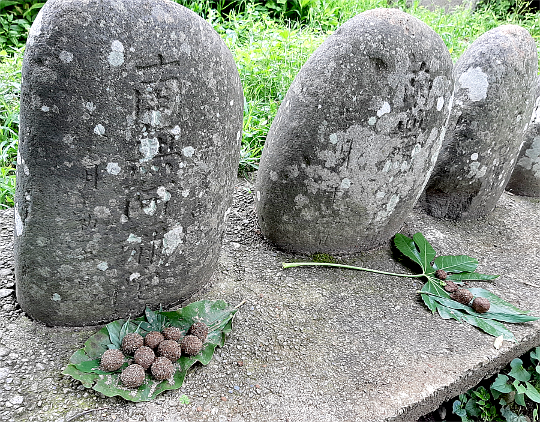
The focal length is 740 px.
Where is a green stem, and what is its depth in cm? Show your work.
Pixel: (344, 266)
Endpoints: (284, 262), (423, 275)
Span in the image = √((423 - 284)² + (275 - 262)²) = 140 px
True span ≈ 19.2 cm
Depth = focal length · true span / span in the image = 740 · 19.2 / 140 = 101.5 cm
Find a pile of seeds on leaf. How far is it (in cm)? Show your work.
Pixel: (154, 353)
Endpoints: (102, 369), (207, 334)
Span in the image = √((207 - 102)² + (369 - 334)²) = 111 px
True span ≈ 12.4 cm
Depth = focal length · true span / span in the image = 740 · 12.4 / 111 = 82.7 cm
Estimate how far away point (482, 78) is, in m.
1.119
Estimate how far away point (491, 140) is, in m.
1.142
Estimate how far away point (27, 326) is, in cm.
85.3
